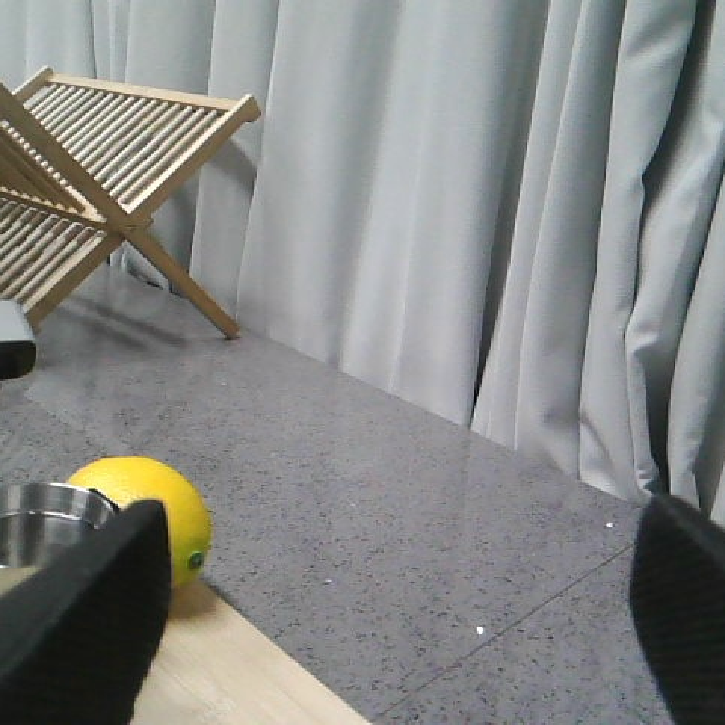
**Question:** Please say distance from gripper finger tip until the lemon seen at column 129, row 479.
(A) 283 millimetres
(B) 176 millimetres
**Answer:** (A) 283 millimetres

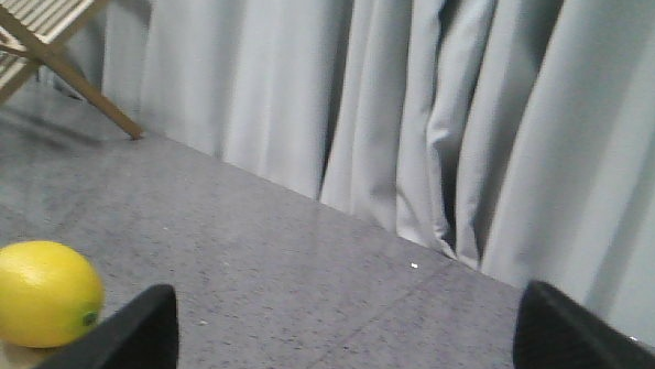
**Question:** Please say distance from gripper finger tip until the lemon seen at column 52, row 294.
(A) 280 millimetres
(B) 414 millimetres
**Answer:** (A) 280 millimetres

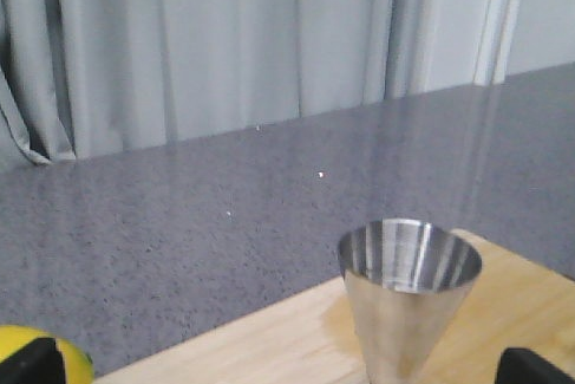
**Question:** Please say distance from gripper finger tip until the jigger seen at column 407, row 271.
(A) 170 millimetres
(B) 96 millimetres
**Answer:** (B) 96 millimetres

